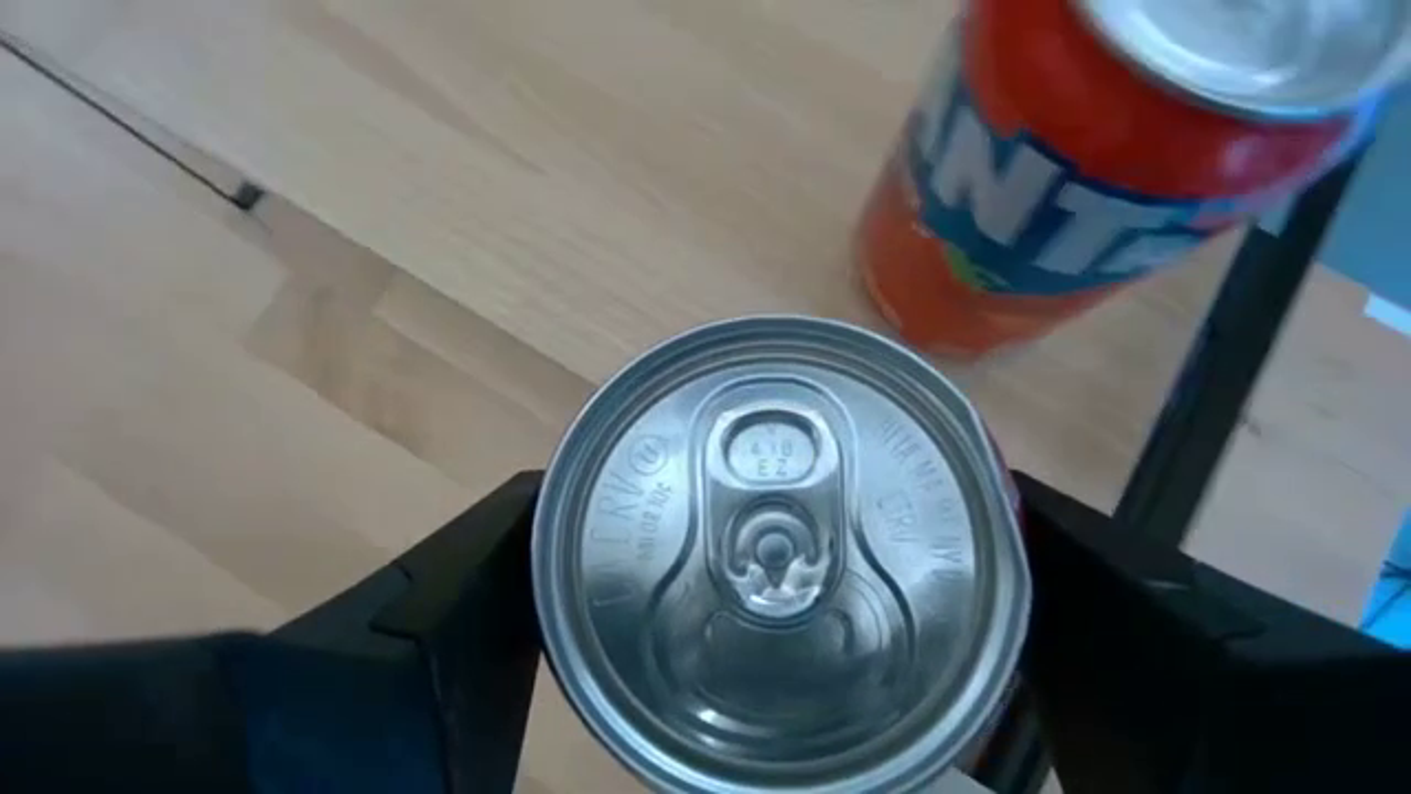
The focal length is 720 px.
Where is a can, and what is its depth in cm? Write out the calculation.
Location: (781, 570)
Opposite edges: (532, 551), (1024, 557)
Span in the image = sqrt((1024 - 532)^2 + (557 - 551)^2) = 492 px
True span ≈ 5.3 cm
Distance from the camera = focal length * true span / span in the image = 720 * 5.3 / 492 = 7.8 cm
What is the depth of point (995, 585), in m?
0.076
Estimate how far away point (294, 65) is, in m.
0.234
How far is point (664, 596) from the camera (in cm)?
7.6
